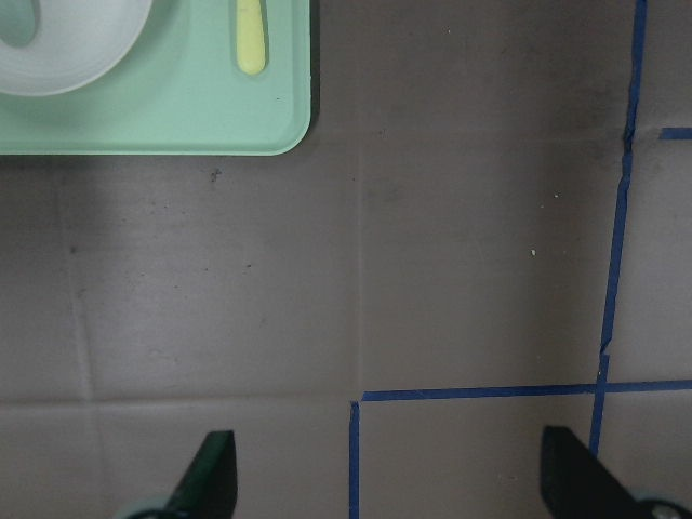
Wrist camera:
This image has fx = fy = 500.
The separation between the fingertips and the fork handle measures 0.343 meters.
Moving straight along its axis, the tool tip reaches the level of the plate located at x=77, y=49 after 0.252 meters.
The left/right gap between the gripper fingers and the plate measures 0.227 meters to the left.
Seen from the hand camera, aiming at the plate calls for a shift up.
